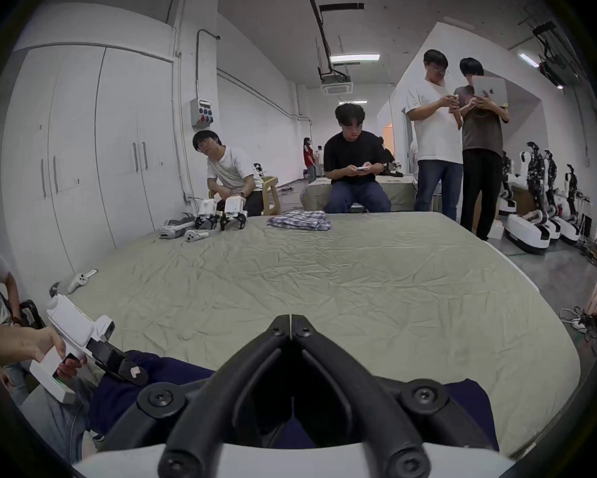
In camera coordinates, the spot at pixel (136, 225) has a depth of 1.310 metres.
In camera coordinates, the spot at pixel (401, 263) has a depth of 0.527 metres.
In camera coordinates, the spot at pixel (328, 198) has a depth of 2.647 metres.
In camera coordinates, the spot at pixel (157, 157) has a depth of 1.475 metres.
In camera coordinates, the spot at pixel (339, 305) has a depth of 0.400 metres.
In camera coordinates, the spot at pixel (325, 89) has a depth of 4.971 metres.
